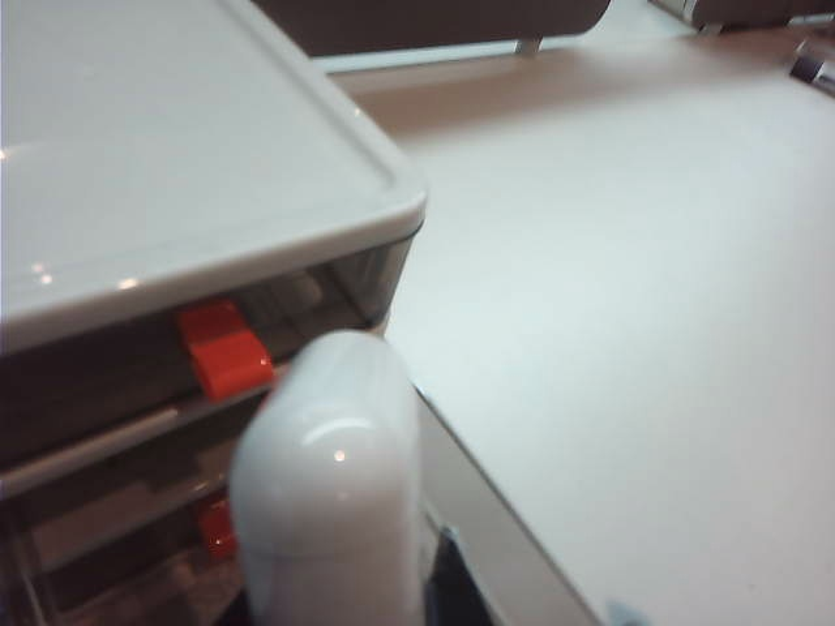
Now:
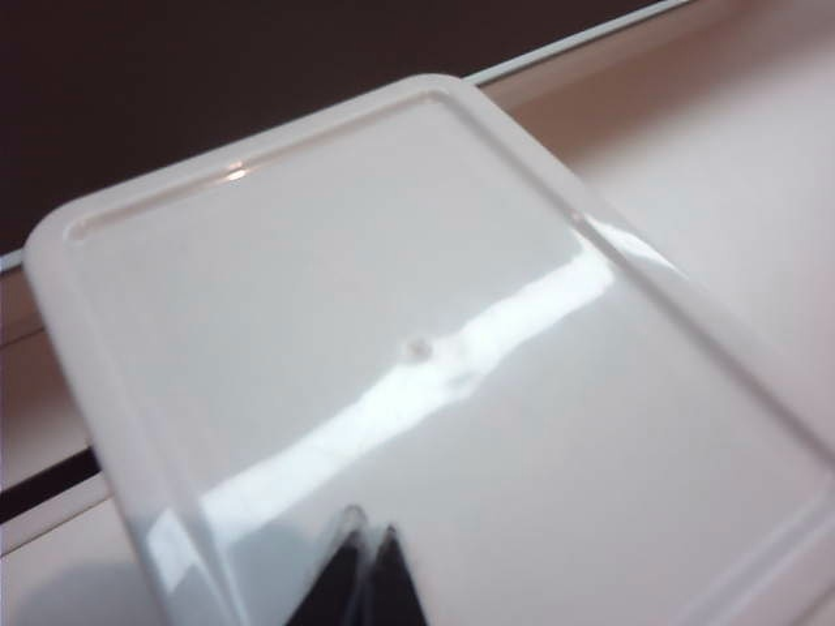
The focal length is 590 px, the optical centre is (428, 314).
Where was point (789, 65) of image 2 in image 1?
[552, 112]
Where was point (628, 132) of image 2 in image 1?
[413, 132]
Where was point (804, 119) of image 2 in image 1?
[553, 147]
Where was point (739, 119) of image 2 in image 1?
[503, 139]
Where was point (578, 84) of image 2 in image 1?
[379, 93]
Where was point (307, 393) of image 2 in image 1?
out of view
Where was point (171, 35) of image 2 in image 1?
out of view
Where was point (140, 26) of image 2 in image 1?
out of view
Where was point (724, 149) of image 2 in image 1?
[487, 156]
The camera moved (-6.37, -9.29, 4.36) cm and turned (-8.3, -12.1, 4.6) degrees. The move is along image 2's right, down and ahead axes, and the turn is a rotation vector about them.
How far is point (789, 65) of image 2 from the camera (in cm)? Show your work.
In image 1: (552, 112)
Lens distortion: small
With the camera's turn undone = (552, 112) rotated by (8.3, 12.1, -4.6) degrees = (681, -25)
Parallax in x = 681 − 789 = -108 px
Pixels from centre = 681 − 428 = 253 px
Depth = (focal length × move right − pixels from centre × move ahead) ÷ parallax = (590 × (-6.37) − 253 × 4.36) ÷ (-108) = (-3758.3 − 1103.08) ÷ (-108) = -4861.38 ÷ (-108) = 45.0 cm
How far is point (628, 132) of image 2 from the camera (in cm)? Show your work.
In image 1: (413, 132)
Lens distortion: small
With the camera's turn undone = (413, 132) rotated by (8.3, 12.1, -4.6) degrees = (522, 26)
Parallax in x = 522 − 628 = -106 px
Pixels from centre = 522 − 428 = 94 px
Depth = (focal length × move right − pixels from centre × move ahead) ÷ parallax = (590 × (-6.37) − 94 × 4.36) ÷ (-106) = (-3758.3 − 409.84) ÷ (-106) = -4168.14 ÷ (-106) = 39.3 cm
